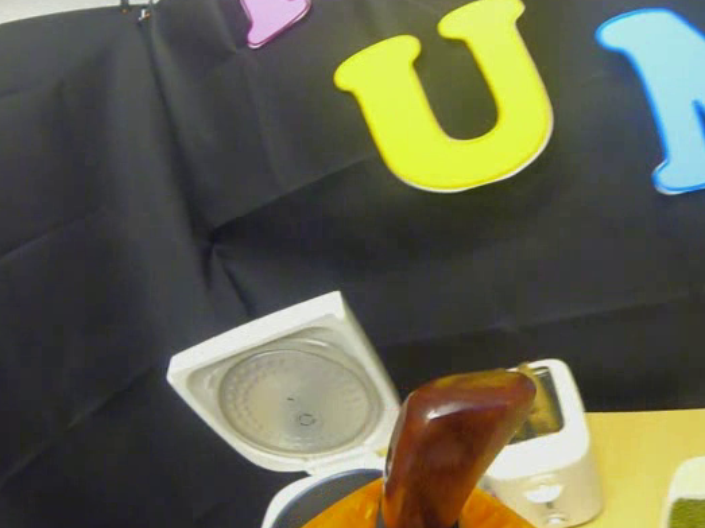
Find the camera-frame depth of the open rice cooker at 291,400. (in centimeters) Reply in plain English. Relative to the camera, the open rice cooker at 291,400 sits at a depth of 48.2cm.
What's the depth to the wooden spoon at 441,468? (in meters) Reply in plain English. The distance between the lens and the wooden spoon at 441,468 is 0.078m.
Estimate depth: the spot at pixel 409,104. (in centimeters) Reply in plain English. In this image, the depth of the spot at pixel 409,104 is roughly 62.6cm.
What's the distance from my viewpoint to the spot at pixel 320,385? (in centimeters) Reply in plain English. The camera sees the spot at pixel 320,385 at a depth of 47.3cm.
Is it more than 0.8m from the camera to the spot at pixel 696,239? No
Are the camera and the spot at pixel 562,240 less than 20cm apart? No
